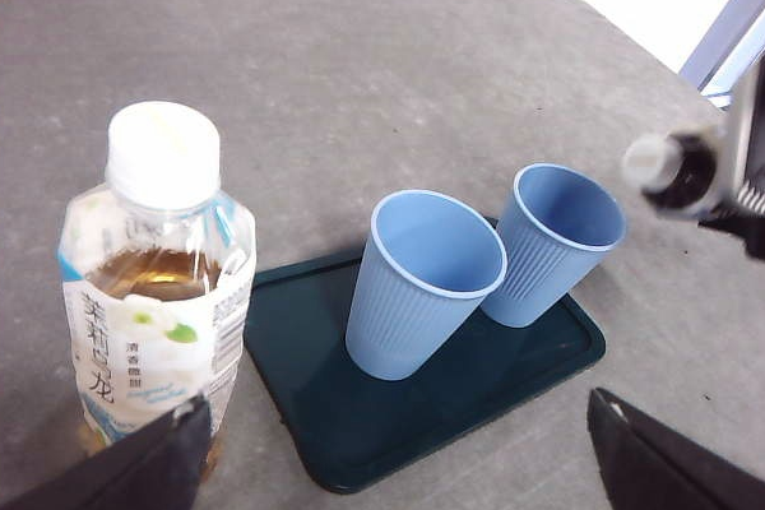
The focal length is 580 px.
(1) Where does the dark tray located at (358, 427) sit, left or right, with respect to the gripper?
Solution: left
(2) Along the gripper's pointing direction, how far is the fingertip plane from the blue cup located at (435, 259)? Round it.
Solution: 10 in
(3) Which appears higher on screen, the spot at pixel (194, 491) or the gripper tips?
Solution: the gripper tips
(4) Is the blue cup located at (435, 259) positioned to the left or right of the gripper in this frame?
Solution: right
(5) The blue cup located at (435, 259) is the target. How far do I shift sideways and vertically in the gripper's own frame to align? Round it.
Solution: right 1 in, then down 2 in
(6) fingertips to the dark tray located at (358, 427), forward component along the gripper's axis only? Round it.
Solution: 8 in
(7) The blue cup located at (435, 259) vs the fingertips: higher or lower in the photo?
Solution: higher
